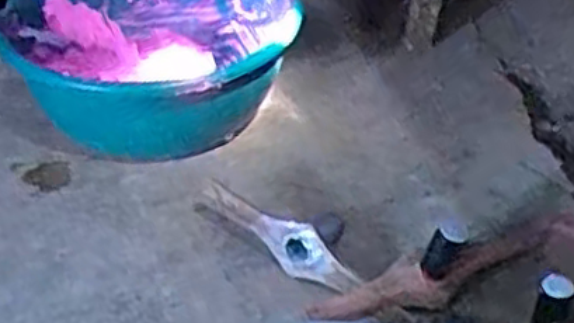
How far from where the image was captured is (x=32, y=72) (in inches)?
47.10

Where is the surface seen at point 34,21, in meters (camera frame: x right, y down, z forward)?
(-0.378, -0.210, 1.332)

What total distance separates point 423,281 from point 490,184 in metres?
0.303

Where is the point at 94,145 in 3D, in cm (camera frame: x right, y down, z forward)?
(-28.8, -2.4, 134.0)

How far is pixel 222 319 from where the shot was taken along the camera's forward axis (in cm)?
109.1

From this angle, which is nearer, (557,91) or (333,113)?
(333,113)

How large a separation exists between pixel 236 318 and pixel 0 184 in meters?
0.403

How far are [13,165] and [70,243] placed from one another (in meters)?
0.195

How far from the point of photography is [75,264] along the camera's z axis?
1.136 meters

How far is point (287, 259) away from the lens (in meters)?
1.145

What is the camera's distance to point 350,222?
1193 mm

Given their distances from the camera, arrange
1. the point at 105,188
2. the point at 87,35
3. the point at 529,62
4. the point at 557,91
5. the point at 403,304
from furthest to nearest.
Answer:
the point at 529,62 > the point at 557,91 > the point at 87,35 > the point at 105,188 > the point at 403,304

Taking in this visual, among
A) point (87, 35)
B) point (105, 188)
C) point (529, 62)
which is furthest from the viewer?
point (529, 62)

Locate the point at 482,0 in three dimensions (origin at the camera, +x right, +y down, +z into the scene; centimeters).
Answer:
(39.1, -32.3, 185.5)

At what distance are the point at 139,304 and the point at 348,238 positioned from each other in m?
0.279

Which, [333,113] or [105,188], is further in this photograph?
[333,113]

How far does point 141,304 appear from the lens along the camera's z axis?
110.0cm

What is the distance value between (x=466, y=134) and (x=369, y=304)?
0.446 m

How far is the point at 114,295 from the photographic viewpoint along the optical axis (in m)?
1.104

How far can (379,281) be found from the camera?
108.2 cm

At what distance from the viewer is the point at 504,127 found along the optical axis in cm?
145.7

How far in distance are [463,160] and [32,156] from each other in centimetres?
64.1

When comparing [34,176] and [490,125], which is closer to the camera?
[34,176]
